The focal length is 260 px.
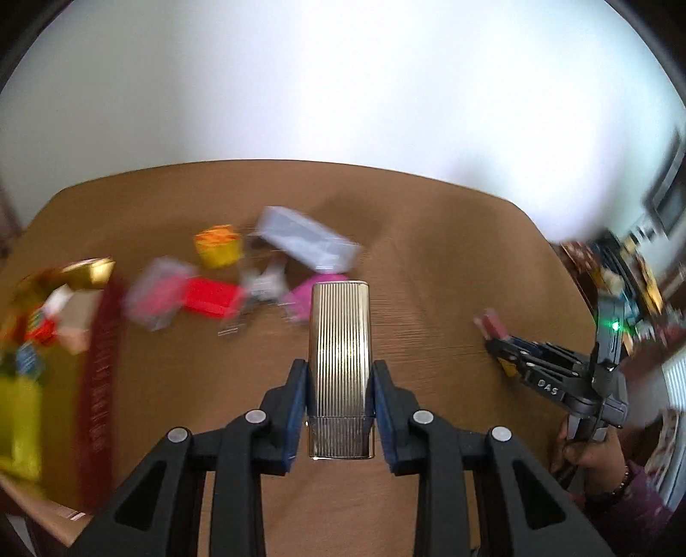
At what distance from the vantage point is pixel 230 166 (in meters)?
0.416

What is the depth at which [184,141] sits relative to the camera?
1.250 ft

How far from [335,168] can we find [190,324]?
38.2cm

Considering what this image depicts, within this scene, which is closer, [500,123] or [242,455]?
[242,455]

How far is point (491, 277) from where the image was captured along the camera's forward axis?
36.9 centimetres

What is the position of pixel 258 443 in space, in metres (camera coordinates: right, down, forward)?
(-0.024, 0.045, 0.066)

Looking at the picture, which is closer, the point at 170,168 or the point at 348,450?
the point at 348,450

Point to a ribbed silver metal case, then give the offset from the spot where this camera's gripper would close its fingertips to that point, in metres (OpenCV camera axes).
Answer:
(340, 326), offset (0.001, -0.020, -0.021)

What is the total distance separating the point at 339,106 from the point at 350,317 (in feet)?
1.383

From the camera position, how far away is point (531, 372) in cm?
20.5

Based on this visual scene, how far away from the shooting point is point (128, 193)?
1.085ft

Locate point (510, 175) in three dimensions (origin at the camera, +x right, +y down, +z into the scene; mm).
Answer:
(429, -289, 514)

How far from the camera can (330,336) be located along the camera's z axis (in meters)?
0.108

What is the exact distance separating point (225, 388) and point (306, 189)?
32.8 centimetres

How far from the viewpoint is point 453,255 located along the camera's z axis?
15.03 inches

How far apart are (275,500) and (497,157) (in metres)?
0.708

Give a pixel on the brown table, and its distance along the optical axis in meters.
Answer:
(429,257), 0.366 meters

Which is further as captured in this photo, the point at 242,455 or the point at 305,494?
the point at 305,494

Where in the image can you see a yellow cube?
[217,247]

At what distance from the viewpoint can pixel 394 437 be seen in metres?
0.070
